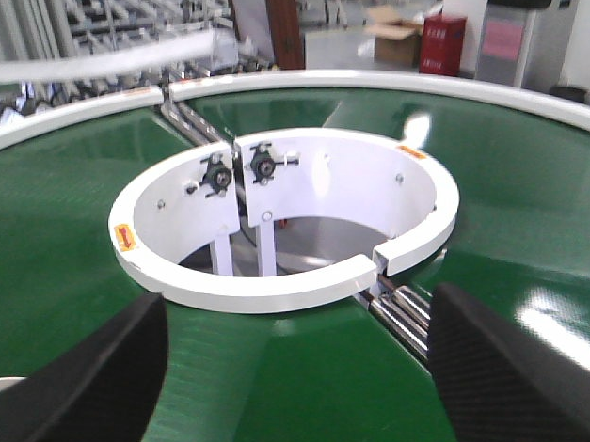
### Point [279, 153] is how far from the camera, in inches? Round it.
The camera is 44 inches from point [279, 153].

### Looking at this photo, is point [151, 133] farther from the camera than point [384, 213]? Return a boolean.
True

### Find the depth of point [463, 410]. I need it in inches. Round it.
4 inches or so.

